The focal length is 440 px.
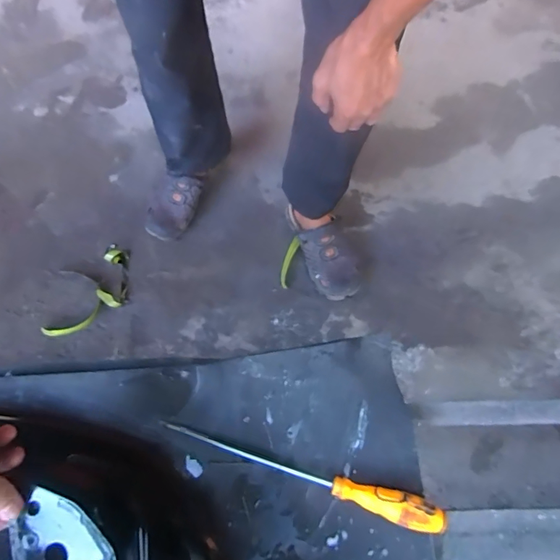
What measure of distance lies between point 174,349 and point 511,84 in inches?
45.10

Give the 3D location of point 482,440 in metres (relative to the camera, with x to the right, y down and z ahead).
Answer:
(0.379, 0.300, 0.820)

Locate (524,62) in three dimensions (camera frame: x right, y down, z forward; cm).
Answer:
(69.7, -62.1, 125.1)

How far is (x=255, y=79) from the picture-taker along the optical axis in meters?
1.16

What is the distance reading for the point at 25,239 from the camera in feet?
3.16

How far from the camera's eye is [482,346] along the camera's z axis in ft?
2.96

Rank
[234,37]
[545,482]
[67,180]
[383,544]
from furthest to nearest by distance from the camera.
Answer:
[234,37]
[67,180]
[545,482]
[383,544]

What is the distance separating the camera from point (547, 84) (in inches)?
47.72

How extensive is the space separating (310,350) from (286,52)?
0.97 meters

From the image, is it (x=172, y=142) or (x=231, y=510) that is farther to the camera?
(x=172, y=142)

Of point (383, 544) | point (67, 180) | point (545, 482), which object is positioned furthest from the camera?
point (67, 180)

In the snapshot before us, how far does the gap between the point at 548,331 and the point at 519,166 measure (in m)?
0.44

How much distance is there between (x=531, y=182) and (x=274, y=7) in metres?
0.84

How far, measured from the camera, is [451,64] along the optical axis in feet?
4.05

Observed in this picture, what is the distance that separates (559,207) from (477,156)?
0.23 metres

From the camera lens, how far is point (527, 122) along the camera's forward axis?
45.45 inches

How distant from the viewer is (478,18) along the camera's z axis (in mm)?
1282

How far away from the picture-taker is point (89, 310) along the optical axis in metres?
0.91

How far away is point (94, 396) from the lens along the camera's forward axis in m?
0.49

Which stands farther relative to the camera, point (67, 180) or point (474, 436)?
point (67, 180)

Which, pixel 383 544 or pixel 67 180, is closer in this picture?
pixel 383 544

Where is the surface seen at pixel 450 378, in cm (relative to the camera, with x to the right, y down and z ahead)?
(33.5, 19.3, 86.2)

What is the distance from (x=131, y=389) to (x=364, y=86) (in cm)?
45.8
